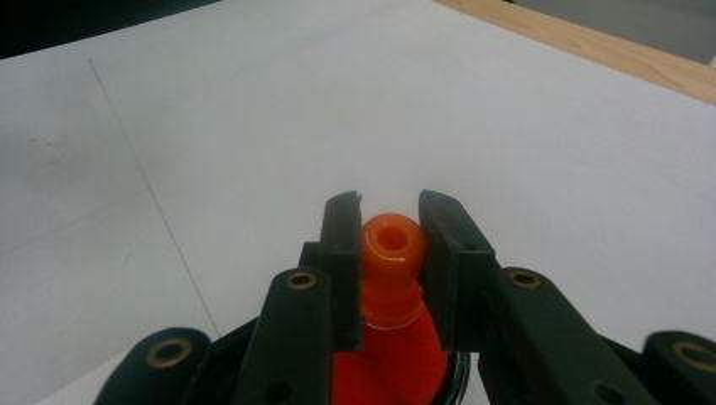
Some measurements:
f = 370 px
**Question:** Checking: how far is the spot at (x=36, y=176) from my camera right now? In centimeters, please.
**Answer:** About 21.2 cm from the camera.

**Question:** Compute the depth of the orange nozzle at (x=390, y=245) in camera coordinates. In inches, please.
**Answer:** Roughly 3.7 in.

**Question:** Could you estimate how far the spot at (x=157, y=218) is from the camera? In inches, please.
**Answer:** The depth is 7.3 in.

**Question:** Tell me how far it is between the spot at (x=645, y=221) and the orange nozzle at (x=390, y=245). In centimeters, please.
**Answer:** It's about 14.3 cm.

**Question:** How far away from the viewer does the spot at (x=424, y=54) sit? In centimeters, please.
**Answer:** 28.6 cm, roughly.

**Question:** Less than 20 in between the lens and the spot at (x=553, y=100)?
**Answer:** Yes

